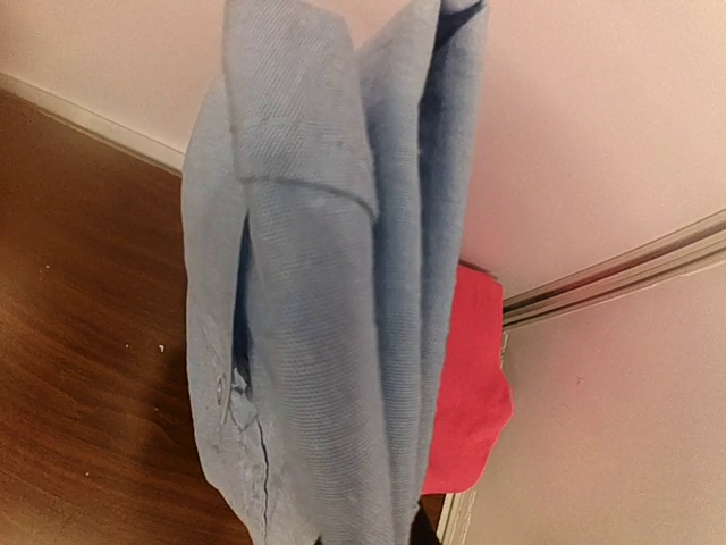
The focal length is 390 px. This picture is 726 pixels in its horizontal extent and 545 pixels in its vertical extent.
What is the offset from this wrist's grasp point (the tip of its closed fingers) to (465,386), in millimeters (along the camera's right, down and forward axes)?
(99, 66, 286)

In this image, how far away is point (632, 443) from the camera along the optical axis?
270mm

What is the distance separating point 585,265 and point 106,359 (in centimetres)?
48.1

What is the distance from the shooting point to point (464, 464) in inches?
13.65

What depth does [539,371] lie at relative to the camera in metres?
0.42

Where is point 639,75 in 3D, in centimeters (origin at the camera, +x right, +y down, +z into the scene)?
(16.7, -12.0, 17.6)

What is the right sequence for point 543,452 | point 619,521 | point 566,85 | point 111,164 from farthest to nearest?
point 543,452 → point 111,164 → point 619,521 → point 566,85

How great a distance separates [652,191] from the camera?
25.1 cm

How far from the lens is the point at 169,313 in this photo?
0.31 metres

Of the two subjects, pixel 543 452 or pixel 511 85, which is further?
pixel 543 452

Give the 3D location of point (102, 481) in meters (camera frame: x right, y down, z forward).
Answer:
(-0.227, 0.181, 0.239)

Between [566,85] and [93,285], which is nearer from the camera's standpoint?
[566,85]

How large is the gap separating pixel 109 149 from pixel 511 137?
1.258ft

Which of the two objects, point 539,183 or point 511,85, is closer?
point 511,85

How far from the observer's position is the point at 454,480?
0.34 meters

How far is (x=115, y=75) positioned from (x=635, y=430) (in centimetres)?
58.3

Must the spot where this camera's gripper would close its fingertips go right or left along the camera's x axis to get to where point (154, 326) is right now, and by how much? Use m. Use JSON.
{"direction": "left", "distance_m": 0.192}

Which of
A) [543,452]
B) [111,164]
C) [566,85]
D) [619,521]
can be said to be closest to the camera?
[566,85]

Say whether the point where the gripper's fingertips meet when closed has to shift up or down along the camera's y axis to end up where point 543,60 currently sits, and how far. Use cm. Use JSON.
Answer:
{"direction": "up", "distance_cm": 18.2}

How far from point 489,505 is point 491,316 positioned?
0.23 m

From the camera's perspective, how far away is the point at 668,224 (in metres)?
0.28

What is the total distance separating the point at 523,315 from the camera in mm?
461

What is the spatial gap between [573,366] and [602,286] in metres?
0.09

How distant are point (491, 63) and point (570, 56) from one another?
5.0 centimetres

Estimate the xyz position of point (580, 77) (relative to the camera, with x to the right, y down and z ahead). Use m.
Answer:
(0.132, -0.120, 0.195)

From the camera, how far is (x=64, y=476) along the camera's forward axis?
0.22 metres

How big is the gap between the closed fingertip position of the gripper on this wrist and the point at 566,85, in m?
0.24
